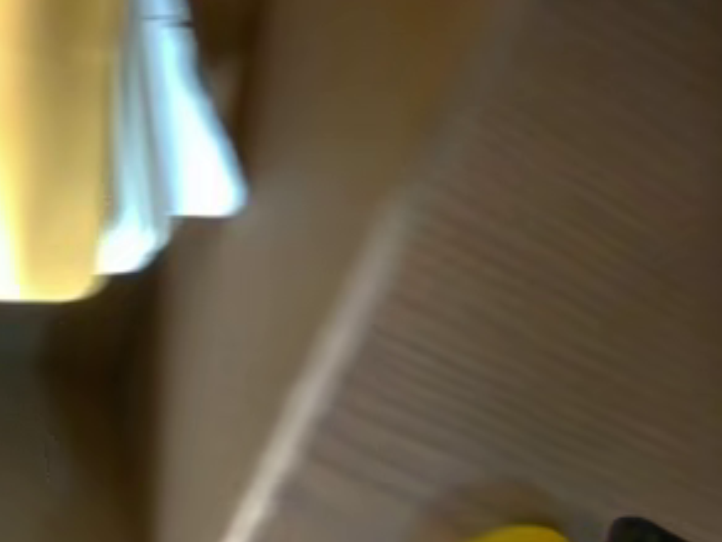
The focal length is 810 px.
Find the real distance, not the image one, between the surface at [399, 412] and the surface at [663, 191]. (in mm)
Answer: It's about 98 mm.
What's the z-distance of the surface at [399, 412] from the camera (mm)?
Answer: That's 250 mm.
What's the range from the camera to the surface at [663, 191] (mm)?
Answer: The depth is 246 mm.
